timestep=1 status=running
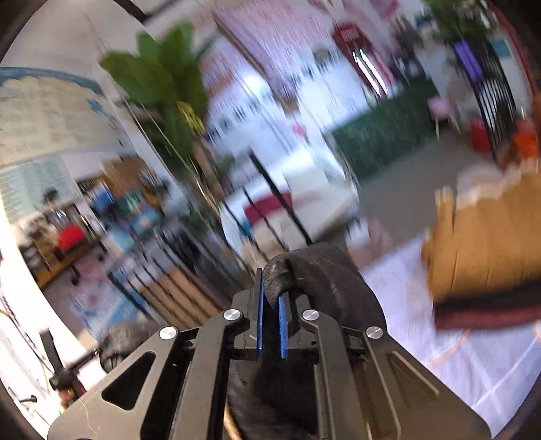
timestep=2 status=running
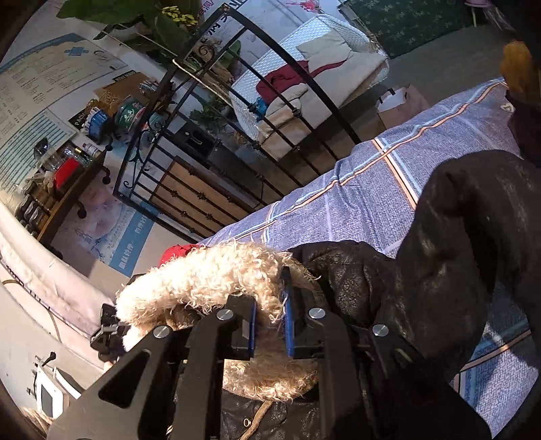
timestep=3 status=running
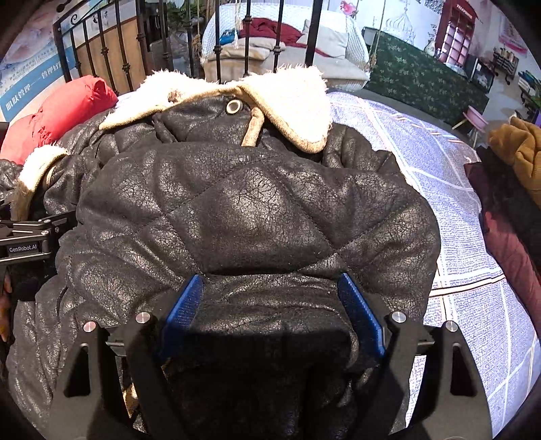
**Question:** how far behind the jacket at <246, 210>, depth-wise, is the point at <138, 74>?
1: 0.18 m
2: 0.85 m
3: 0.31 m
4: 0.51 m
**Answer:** 4

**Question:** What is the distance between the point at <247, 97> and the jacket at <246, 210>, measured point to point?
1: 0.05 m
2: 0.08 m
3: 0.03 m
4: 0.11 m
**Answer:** 4

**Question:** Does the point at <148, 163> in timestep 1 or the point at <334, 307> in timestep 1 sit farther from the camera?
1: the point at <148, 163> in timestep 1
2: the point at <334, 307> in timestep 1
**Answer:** 1

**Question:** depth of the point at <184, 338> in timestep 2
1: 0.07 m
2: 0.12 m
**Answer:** 1

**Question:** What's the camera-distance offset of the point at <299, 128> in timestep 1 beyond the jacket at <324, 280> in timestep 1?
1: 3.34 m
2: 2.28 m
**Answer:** 2

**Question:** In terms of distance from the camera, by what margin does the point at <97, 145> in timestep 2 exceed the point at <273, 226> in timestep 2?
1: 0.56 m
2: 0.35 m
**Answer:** 1

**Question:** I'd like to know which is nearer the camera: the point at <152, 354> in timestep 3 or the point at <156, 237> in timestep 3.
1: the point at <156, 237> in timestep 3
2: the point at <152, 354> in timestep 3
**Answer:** 2

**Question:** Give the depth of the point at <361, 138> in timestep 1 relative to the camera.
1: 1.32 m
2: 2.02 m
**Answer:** 2

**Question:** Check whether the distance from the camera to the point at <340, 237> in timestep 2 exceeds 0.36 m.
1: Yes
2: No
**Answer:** 2

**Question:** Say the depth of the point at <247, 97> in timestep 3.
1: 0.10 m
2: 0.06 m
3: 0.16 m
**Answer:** 3

